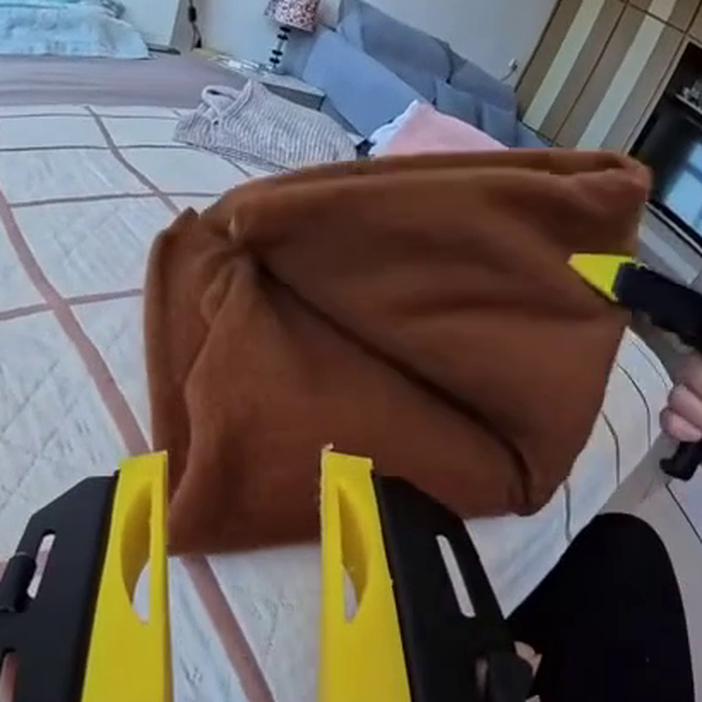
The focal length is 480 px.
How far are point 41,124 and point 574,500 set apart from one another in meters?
0.96

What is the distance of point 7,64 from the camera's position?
1.07m

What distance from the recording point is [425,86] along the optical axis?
2871 mm

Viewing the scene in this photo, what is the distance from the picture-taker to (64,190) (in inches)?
19.64

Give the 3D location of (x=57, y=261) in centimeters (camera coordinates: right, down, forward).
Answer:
(-25.7, -9.4, 38.1)

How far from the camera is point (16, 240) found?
0.39 meters

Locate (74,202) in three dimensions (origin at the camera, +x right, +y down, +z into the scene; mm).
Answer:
(-300, -185, 482)

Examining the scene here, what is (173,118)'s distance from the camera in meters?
0.92

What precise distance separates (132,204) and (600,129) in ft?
14.23

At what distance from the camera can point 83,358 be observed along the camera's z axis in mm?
299

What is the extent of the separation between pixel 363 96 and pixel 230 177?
1.85 m

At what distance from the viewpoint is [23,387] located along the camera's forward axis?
25.8 centimetres

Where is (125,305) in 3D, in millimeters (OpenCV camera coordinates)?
(-180, -43, 364)

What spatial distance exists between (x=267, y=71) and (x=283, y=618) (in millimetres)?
2750

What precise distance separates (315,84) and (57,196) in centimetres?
234.7

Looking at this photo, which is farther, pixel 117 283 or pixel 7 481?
pixel 117 283

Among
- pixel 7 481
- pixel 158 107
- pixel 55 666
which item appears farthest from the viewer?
pixel 158 107

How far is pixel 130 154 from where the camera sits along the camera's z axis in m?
0.67

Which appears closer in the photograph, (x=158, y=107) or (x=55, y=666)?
(x=55, y=666)

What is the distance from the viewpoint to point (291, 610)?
0.23 meters

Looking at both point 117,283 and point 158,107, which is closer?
point 117,283

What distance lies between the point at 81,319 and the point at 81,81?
1.08 m

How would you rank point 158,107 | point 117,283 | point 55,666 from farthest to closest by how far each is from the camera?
point 158,107 > point 117,283 > point 55,666
